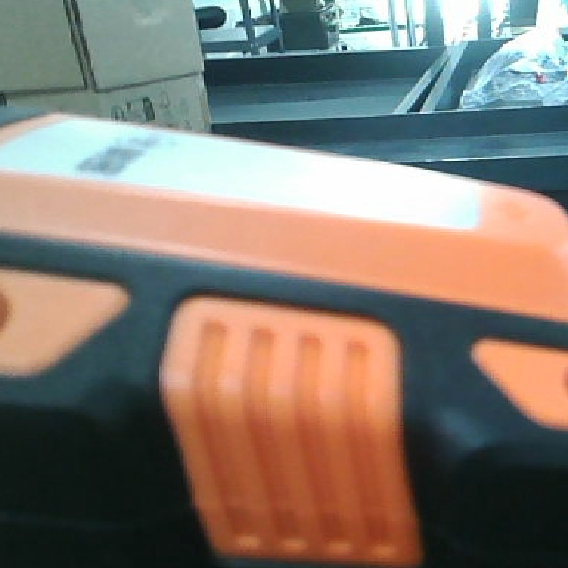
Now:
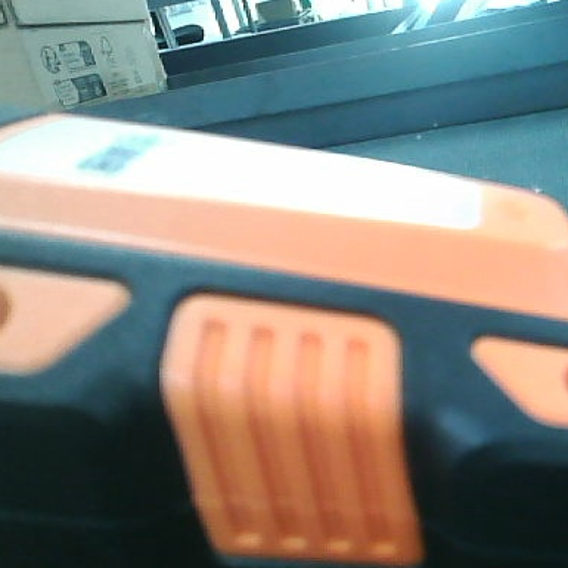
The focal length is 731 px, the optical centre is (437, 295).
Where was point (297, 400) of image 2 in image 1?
moved
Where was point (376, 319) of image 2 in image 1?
moved
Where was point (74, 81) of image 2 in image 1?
hidden
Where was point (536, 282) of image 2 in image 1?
moved
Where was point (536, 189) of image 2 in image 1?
hidden
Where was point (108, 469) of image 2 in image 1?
on the gripper
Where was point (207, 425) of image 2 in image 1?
moved
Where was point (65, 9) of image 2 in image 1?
[135, 71]
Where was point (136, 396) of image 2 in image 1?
on the gripper
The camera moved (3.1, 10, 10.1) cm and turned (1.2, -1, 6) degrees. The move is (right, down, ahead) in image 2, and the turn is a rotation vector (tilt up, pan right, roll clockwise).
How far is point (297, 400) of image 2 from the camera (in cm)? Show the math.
Match in image 1: it moved, so can't triangulate
Estimated depth ~ 6.0 cm
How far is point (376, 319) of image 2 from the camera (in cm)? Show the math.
Match in image 1: it moved, so can't triangulate
Estimated depth ~ 6.6 cm
